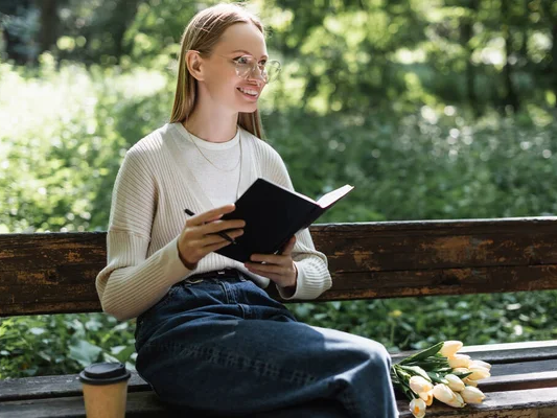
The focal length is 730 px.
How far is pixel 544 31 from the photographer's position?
873cm

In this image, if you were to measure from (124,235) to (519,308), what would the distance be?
117 inches

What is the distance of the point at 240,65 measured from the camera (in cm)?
217

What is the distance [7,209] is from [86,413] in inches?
105

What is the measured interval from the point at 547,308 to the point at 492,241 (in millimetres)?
1678

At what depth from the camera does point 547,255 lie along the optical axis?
115 inches

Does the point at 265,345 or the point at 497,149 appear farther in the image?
the point at 497,149

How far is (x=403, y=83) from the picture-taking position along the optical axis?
872 cm

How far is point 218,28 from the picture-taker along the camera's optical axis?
7.10 ft

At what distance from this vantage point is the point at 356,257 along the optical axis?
2.73m

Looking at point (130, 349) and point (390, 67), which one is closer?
point (130, 349)

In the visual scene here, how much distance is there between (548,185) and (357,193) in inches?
59.7

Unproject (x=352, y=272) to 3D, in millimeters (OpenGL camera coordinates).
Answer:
(278, -237, -2725)

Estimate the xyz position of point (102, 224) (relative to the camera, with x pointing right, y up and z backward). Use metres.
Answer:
(-1.09, -0.09, -4.52)

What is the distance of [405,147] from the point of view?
276 inches

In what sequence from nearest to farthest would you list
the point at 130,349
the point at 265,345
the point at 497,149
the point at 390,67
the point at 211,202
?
the point at 265,345 < the point at 211,202 < the point at 130,349 < the point at 497,149 < the point at 390,67

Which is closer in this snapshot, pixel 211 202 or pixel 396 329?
pixel 211 202

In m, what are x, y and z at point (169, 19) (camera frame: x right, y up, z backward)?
(-1.15, 2.00, -7.69)

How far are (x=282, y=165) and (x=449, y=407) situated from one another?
93cm

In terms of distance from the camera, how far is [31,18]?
15.8 meters

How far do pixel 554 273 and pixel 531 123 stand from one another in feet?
20.3

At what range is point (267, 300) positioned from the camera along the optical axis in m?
2.16

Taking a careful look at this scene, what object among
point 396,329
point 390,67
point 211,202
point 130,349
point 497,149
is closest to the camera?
point 211,202
